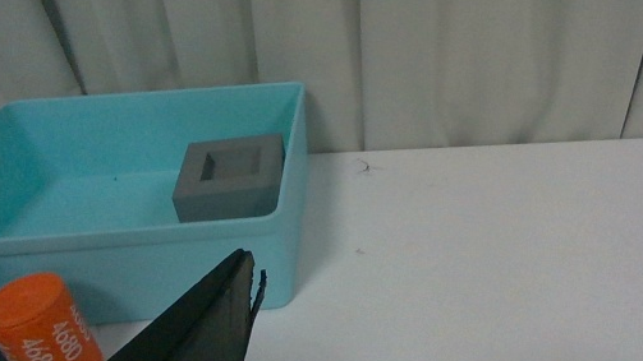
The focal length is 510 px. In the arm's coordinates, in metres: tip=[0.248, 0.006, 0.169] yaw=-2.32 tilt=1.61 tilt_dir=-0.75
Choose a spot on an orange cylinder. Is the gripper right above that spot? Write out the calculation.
Orange cylinder: at (40, 337)
Going straight down, the gripper lands: below the image
Error right in the image ~ -0.244 m
Error up in the image ~ 0.150 m
Image right, in the arm's axes = (cos(yaw), sin(yaw)) = (cos(-2.32), sin(-2.32)) = (-0.681, -0.732)
Image up, in the arm's axes = (-sin(yaw), cos(yaw)) = (0.732, -0.681)
Move = error right * image right + error up * image up = -0.244 * (-0.681, -0.732) + 0.150 * (0.732, -0.681) = (0.276, 0.076) m
New position = tip + move = (0.248, 0.006) + (0.276, 0.076) = (0.524, 0.082) m
Length of the move = sqrt(0.276**2 + 0.076**2) = 0.286 m
Lined up (within 0.02 m)? 0.286 >= 0.02, so no
